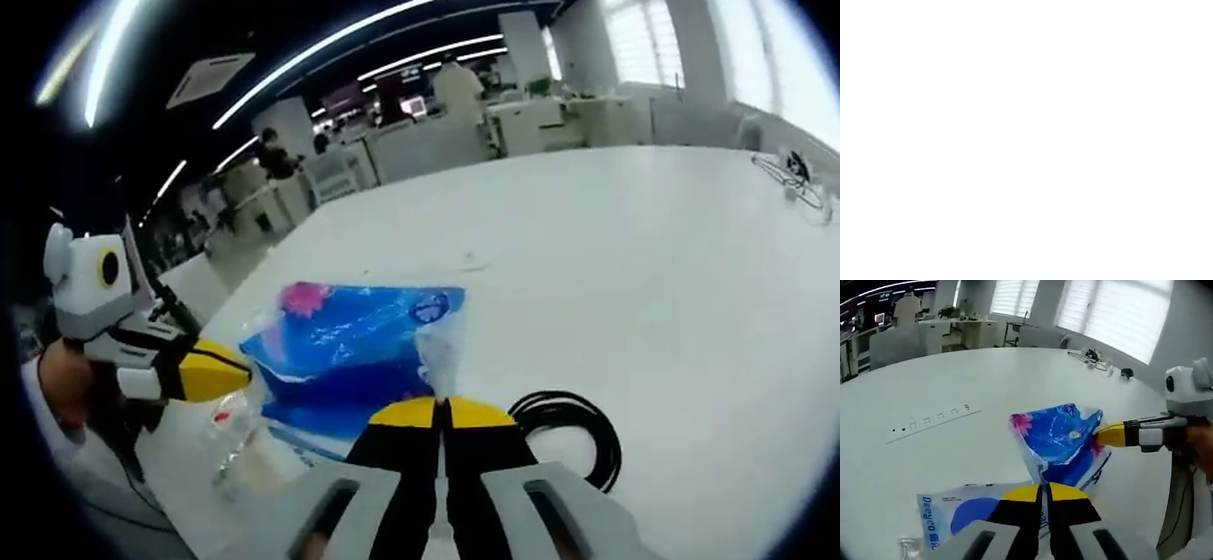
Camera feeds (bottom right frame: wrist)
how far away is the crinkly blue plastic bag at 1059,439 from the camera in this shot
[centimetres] 17cm
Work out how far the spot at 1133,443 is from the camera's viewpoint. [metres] 0.16m
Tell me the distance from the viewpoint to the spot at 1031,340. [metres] 1.40m
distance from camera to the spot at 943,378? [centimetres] 54cm
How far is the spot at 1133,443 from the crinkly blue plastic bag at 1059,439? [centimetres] 10cm
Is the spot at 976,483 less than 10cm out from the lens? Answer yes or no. No
